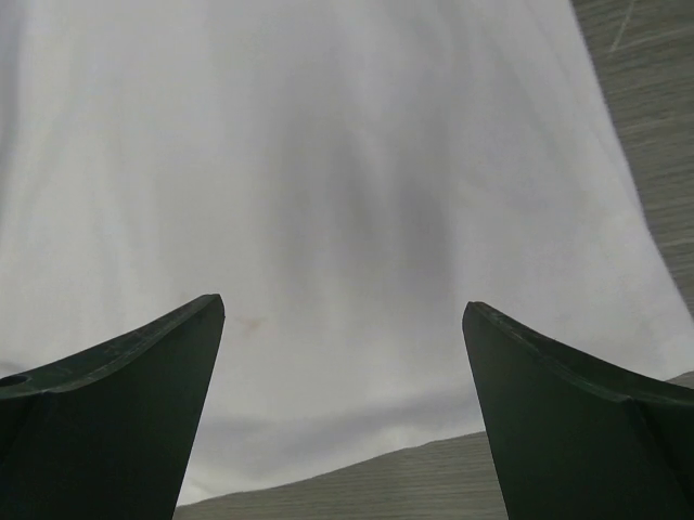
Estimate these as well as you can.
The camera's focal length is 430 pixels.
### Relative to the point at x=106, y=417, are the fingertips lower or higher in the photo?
Higher.

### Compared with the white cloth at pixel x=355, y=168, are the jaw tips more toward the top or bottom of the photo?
Bottom.

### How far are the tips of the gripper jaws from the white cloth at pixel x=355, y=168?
Roughly 90 millimeters.

